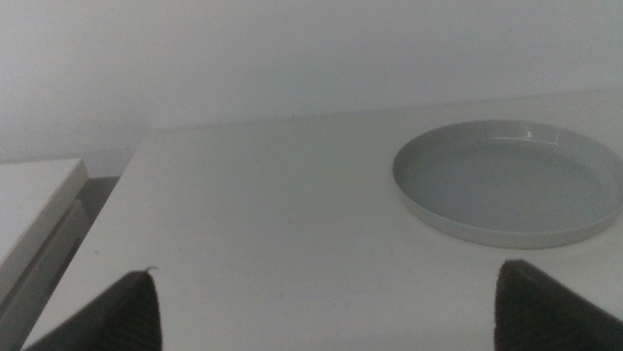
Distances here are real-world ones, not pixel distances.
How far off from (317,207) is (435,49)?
0.251 m

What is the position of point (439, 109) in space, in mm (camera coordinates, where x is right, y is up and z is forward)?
(149, 77, 642)

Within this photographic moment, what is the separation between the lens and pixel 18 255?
1.558ft

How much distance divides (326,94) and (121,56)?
23.4 centimetres

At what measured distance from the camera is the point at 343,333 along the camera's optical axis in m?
0.357

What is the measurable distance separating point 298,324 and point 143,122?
38.3cm

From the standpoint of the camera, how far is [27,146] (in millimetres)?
673

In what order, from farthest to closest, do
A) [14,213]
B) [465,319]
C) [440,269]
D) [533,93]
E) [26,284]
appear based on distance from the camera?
[533,93], [14,213], [26,284], [440,269], [465,319]

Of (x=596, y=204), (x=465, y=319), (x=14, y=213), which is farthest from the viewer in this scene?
(x=14, y=213)

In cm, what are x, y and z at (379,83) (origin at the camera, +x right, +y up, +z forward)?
(7.9, 10.6, 63.4)

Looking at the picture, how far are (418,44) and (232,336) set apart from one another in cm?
39.2

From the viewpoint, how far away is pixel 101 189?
0.617 m

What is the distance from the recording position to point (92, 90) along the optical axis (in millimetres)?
636

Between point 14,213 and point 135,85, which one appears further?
point 135,85

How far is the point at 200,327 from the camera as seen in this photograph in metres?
0.375

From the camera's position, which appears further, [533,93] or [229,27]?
[533,93]

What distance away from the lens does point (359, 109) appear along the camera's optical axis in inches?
25.59

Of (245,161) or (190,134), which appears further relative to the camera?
(190,134)

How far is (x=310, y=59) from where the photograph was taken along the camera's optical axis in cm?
61.8

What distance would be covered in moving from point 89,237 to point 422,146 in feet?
1.041

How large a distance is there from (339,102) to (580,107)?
0.264 meters

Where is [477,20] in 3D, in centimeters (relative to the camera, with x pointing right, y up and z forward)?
(18.0, 16.9, 59.9)

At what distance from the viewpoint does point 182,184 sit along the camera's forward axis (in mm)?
545
